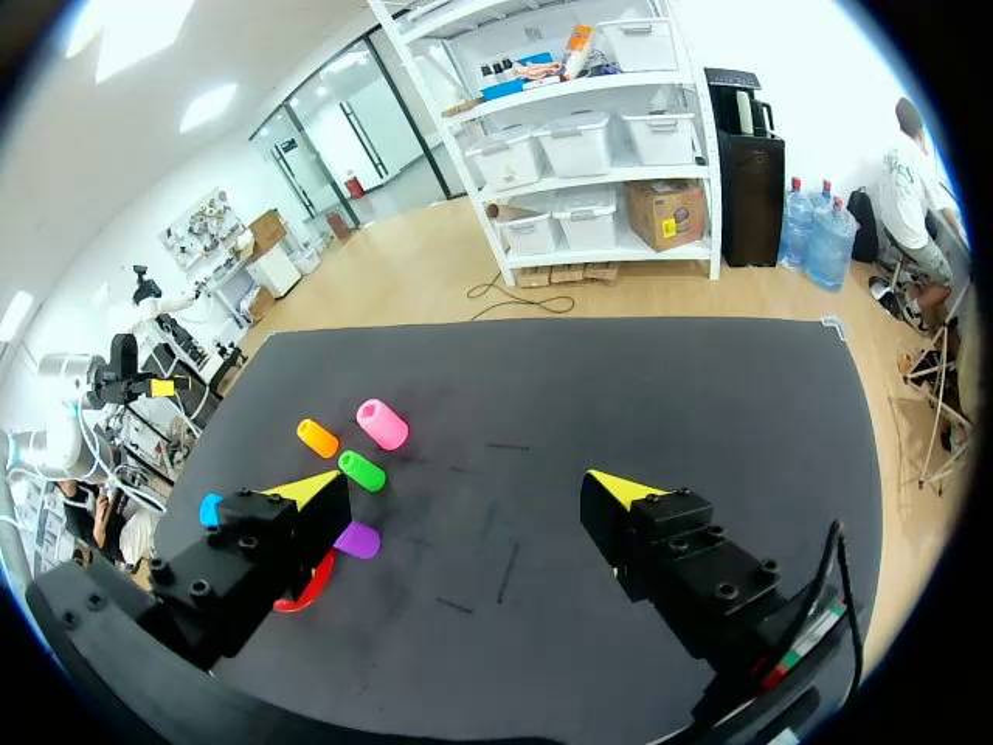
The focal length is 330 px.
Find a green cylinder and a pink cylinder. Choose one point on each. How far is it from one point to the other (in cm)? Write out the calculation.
Green cylinder: pixel (363, 472), depth ~ 31.6 cm
Pink cylinder: pixel (374, 415), depth ~ 33.8 cm
Gap in the image plane ~ 5.9 cm
Depth gap = 33.8 - 31.6 = 2.2 cm
Total distance = sqrt(gap in the image plane**2 + depth gap**2) = sqrt(5.9**2 + 2.2**2) = 6.3 cm
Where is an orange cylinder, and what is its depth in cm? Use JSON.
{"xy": [312, 433], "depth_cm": 37.1}
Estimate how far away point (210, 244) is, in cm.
328.6
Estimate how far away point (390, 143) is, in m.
2.983
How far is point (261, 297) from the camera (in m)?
3.392
